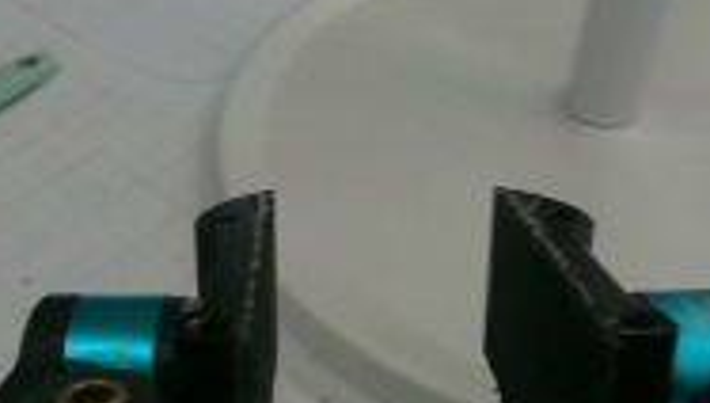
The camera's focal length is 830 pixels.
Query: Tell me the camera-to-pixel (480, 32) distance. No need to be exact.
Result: roughly 10 in
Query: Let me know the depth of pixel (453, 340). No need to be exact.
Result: roughly 7 in
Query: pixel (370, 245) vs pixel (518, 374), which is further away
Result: pixel (370, 245)
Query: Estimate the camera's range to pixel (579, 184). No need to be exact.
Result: roughly 8 in
